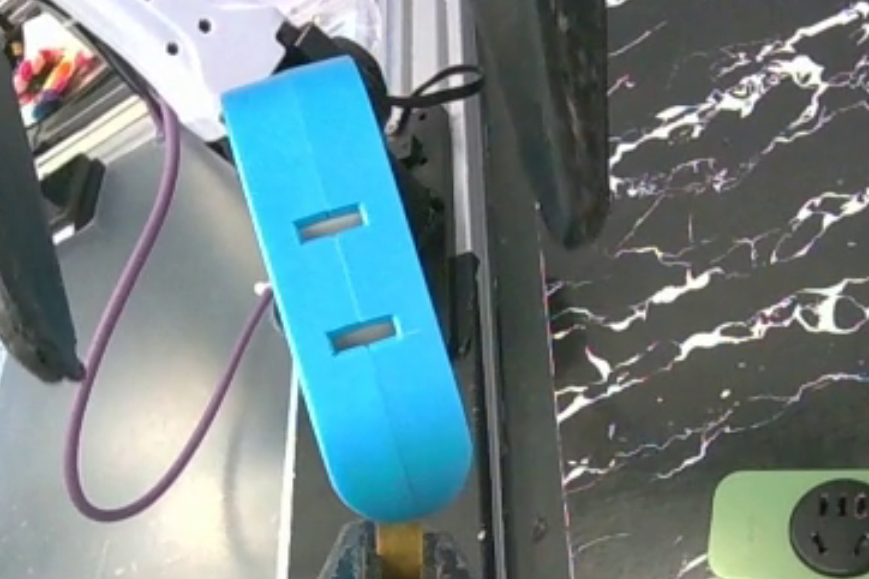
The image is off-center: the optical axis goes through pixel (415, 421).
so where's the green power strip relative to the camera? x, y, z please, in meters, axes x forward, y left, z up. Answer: [0.347, -0.126, -0.052]
